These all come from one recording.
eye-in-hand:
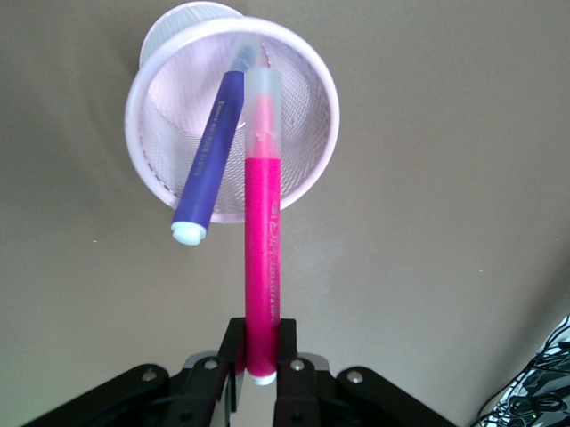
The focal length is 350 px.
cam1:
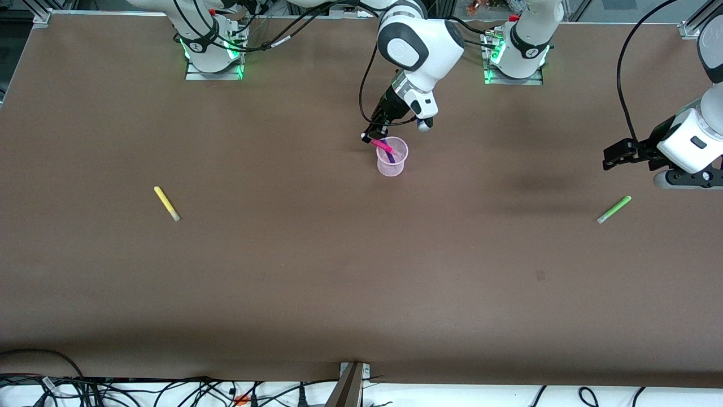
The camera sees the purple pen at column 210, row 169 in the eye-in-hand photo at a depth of 15.4 cm.
